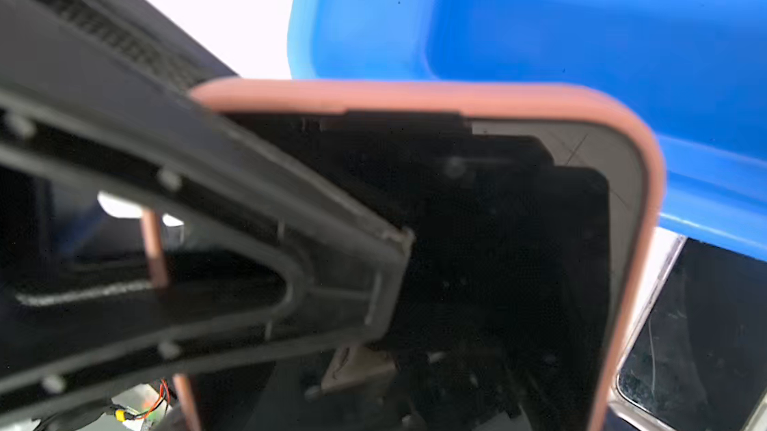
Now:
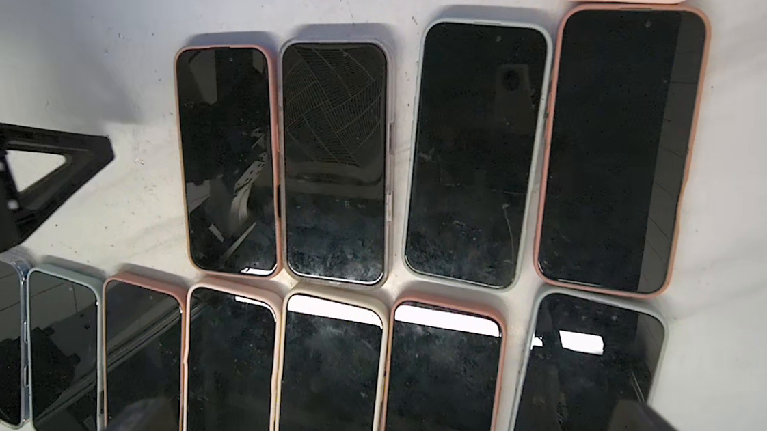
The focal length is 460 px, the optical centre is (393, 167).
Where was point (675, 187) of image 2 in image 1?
out of view
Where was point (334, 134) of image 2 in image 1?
[733, 293]
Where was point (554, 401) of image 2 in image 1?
out of view
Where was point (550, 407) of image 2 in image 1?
out of view
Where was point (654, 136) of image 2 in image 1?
out of view
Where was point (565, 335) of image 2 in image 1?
out of view
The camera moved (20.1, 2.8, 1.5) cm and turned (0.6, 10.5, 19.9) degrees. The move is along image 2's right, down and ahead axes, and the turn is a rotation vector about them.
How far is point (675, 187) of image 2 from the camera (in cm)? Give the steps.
In image 1: out of view, so can't triangulate
Estimated depth ~ 24.9 cm
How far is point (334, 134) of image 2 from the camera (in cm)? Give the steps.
In image 1: (733, 293)
Lens distortion: small, but non-square pixels can throw off triangulation
Estimated depth ~ 29.2 cm
